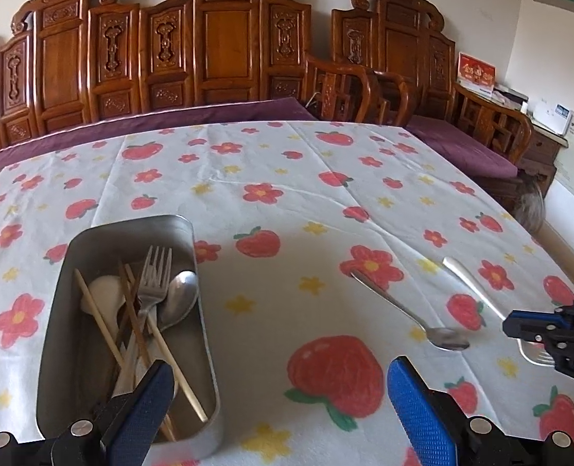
### What's the z-distance of the point at [284, 205] from the camera (cm)? Answer in JSON.
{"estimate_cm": 41.6}

### The point at [257, 150] closer than the point at [163, 263]? Answer in JSON.
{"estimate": false}

### how far away is the point at [300, 462] from the camera in this shot
I need it in cm. Answer in JSON.
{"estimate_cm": 17.3}

### i need the depth for the point at [323, 323]
I need it in cm. Answer in JSON.
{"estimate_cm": 27.2}

### Determine the distance from the point at [284, 205] to the point at [323, 323]. I need it in cm. Answer in JSON.
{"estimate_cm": 18.8}

### Please identify which of the point at [72, 266] and the point at [24, 268] is nearest the camera. Answer in JSON.
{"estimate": "point at [72, 266]"}

